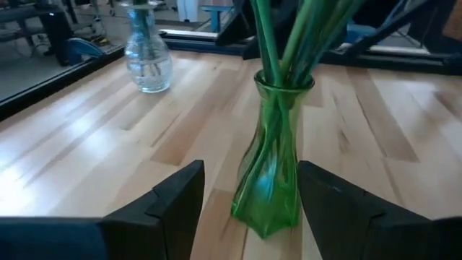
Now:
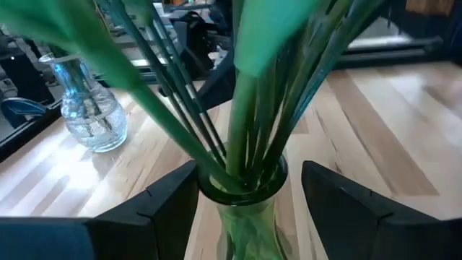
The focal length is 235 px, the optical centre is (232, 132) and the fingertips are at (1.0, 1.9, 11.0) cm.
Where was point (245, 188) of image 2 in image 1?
[285, 81]
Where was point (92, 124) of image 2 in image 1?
[145, 66]
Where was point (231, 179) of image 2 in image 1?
[280, 69]
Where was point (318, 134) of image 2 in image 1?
[331, 109]
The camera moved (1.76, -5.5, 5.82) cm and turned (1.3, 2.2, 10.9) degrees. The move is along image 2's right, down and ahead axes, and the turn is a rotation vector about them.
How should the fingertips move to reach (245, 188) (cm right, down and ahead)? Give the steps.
Match in image 1: (285, 81)
Lens distortion: small
Corrected for the turn = (285, 81) rotated by (-1.3, -2.2, -10.9) degrees = (265, 79)
Parallax in y = 79 - 188 = -109 px
Pixels from centre = 79 - 132 = -53 px
Depth = (focal length · move down - pixels from centre · move ahead) / parallax = (235 · (-5.5) - (-53) · 5.82) / (-109) = (-1292.5 - (-308.46)) / (-109) = -984.04 / (-109) = 9.0 cm
Right of the camera = (x - centre x) · depth / focal length = (245 - 232) · 9.0 / 235 = 0.5 cm
Down from the camera = (y - centre y) · depth / focal length = (188 - 132) · 9.0 / 235 = 2.1 cm
Offset = (right, down, depth) - fingertips = (0.5, 2.1, 9.0) - (1.0, 1.9, 11.0) = (-0.5, 0.2, -2.0) cm
Between the fingers? yes
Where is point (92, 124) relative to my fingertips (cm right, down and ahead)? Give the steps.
Match in image 1: (145, 66)
Lens distortion: small
Corrected for the turn = (145, 66) rotated by (-1.3, -2.2, -10.9) degrees = (125, 89)
Parallax in y = 89 - 124 = -35 px
Pixels from centre = 89 - 132 = -43 px
Depth = (focal length · move down - pixels from centre · move ahead) / parallax = (235 · (-5.5) - (-43) · 5.82) / (-35) = (-1292.5 - (-250.26)) / (-35) = -1042.24 / (-35) = 29.8 cm
Right of the camera ≈ -18.1 cm
Down from the camera ≈ -1.0 cm
Offset = (right, down, depth) - fingertips = (-18.1, -1.0, 29.8) - (1.0, 1.9, 11.0) = (-19.1, -2.9, 18.8) cm
Between the fingers? no
